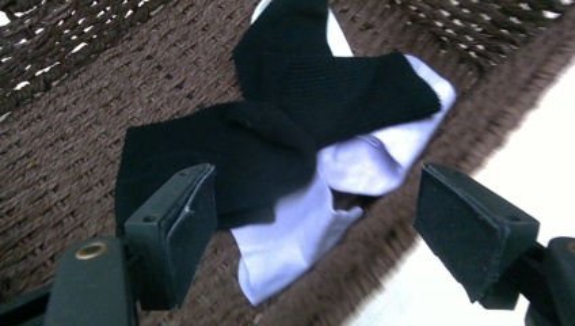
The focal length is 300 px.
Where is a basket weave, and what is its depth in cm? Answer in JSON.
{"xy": [151, 71], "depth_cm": 24.1}
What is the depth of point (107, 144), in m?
0.227
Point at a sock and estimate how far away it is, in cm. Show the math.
Position in the image: (240, 136)
Endpoints: (117, 174), (315, 158)
Apparent size = sqrt((315 - 117)**2 + (174 - 158)**2) = 199 px
Physical size ~ 14.5 cm
Distance = focal length * physical size / apparent size = 300 * 14.5 / 199 = 21.9 cm
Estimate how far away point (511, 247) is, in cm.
6.5
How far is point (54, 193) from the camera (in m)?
0.217
